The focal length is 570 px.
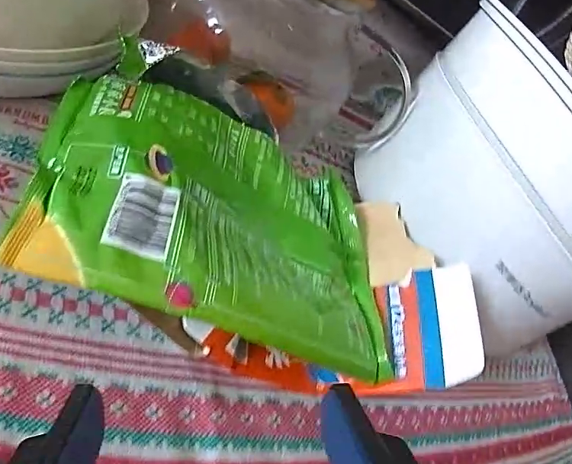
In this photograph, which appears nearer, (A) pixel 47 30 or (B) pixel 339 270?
(A) pixel 47 30

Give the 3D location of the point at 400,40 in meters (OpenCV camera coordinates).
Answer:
(0.111, -0.178, 0.408)

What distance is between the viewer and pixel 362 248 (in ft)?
0.905

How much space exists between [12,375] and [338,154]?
0.296 meters

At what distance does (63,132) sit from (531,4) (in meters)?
0.432

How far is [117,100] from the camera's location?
0.668ft

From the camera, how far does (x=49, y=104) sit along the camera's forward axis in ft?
0.767

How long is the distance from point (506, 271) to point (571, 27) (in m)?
0.251

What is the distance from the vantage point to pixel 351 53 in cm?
29.2

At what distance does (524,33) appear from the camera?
0.745 ft

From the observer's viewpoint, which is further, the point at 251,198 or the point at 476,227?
the point at 476,227

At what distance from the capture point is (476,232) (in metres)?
0.267

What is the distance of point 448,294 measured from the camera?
0.242 m

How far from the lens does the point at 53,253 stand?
5.84 inches

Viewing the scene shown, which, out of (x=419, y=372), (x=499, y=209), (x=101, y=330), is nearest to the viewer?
(x=101, y=330)

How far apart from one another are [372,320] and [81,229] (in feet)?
0.491

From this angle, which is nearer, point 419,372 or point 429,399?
point 419,372

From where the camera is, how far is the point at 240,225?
0.207m

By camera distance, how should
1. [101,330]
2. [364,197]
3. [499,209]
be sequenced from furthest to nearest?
[364,197] → [499,209] → [101,330]

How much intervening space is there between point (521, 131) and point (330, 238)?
0.126m

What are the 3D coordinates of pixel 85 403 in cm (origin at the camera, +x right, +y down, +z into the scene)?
(-4.1, 3.5, 8.7)

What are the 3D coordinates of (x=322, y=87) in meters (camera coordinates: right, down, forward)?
(0.026, -0.095, 0.301)

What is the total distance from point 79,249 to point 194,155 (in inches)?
2.96
